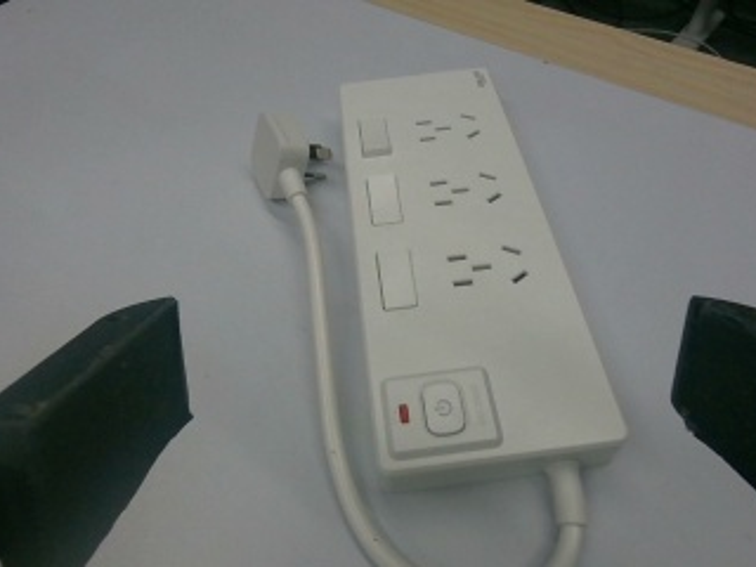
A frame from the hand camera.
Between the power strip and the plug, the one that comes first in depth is the power strip.
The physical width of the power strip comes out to 0.082 meters.
